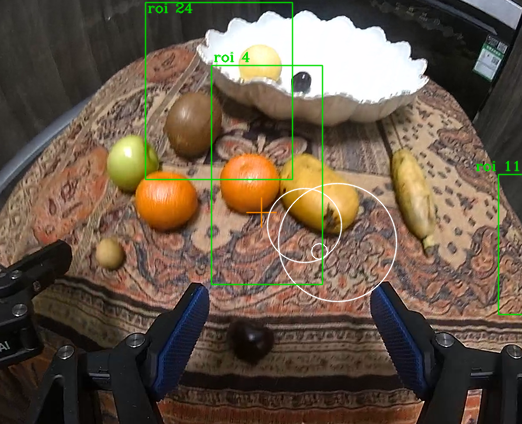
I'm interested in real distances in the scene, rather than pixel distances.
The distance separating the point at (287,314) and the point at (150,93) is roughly 13 inches.
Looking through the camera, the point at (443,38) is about 13 inches away.
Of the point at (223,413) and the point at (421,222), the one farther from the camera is the point at (421,222).
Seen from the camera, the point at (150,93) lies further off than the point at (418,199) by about 5 inches.
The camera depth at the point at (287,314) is 6 inches.
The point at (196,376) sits 5 inches from the camera.
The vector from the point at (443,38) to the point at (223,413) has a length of 24 inches.
